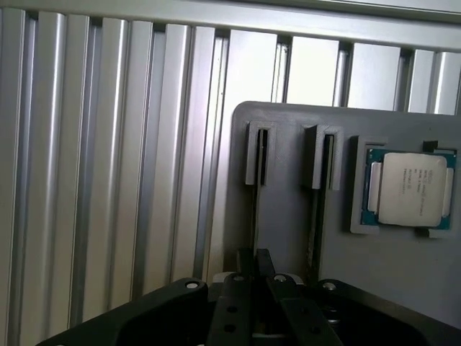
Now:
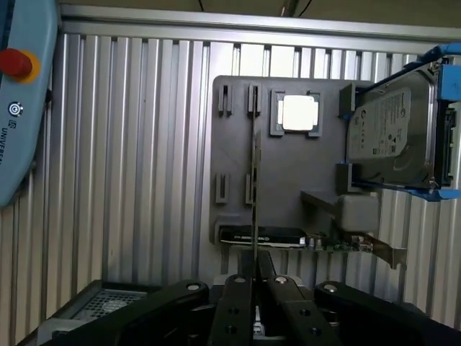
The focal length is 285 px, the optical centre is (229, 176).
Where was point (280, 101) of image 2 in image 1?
[375, 165]
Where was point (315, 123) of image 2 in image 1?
[446, 213]
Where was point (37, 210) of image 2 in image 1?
out of view
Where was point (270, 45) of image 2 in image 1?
[351, 42]
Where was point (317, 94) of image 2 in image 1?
[451, 150]
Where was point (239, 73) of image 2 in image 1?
[285, 94]
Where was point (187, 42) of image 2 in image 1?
[183, 27]
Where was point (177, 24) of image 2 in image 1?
out of view
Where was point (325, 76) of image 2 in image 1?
[456, 109]
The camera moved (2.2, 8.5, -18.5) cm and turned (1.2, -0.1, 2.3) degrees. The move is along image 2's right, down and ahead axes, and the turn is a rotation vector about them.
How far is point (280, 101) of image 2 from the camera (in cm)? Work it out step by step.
Same point in image 1: (375, 165)
Lens distortion: small
With the camera's turn undone = (375, 165) rotated by (-1.2, 0.1, -2.3) degrees = (375, 165)
Shift in x = 375 - 280 = 95 px
Pixels from centre = 375 - 229 = 146 px
Depth = (focal length * move right - pixels from centre * move ahead) / shift = (285 * 2.2 - 146 * (-18.5)) / 95 = (627 - (-2701)) / 95 = 3328 / 95 = 35.0 cm
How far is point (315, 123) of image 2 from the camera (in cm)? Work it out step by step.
Same point in image 1: (446, 213)
Lens distortion: small
With the camera's turn undone = (446, 213) rotated by (-1.2, 0.1, -2.3) degrees = (449, 210)
Shift in x = 449 - 315 = 134 px
Pixels from centre = 449 - 229 = 220 px
Depth = (focal length * move right - pixels from centre * move ahead) / shift = (285 * 2.2 - 220 * (-18.5)) / 134 = (627 - (-4070)) / 134 = 4697 / 134 = 35.1 cm
